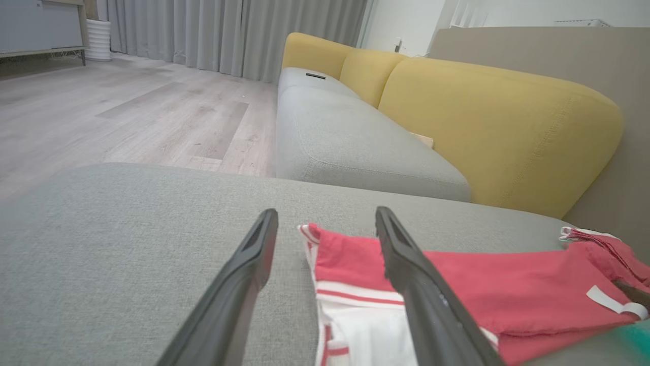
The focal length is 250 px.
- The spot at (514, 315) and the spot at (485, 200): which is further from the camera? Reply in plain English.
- Comparing how far the spot at (514, 315) and the spot at (485, 200) are from the camera, the farther is the spot at (485, 200).
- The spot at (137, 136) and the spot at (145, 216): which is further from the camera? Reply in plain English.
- Comparing how far the spot at (137, 136) and the spot at (145, 216) are from the camera, the farther is the spot at (137, 136).
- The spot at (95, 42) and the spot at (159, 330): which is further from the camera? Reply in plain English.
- Comparing how far the spot at (95, 42) and the spot at (159, 330) are from the camera, the farther is the spot at (95, 42).
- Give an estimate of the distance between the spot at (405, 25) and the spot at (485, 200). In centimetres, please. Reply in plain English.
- The spot at (405, 25) and the spot at (485, 200) sit about 195.5 centimetres from each other.
